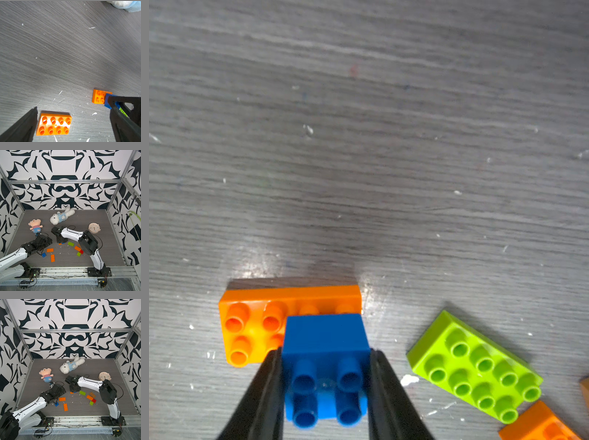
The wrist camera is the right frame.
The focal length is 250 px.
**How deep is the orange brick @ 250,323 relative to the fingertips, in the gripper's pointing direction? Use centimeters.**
1.7 centimeters

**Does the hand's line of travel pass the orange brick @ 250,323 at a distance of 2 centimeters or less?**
no

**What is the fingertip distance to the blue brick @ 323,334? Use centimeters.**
1.1 centimeters

